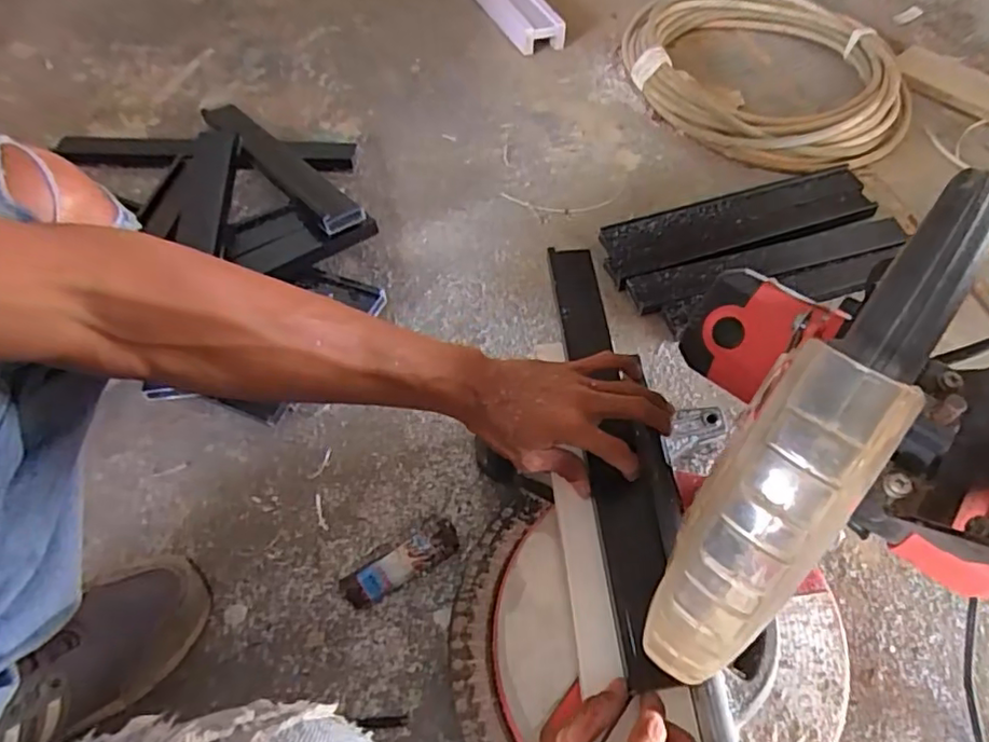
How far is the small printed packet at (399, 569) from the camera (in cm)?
58.6
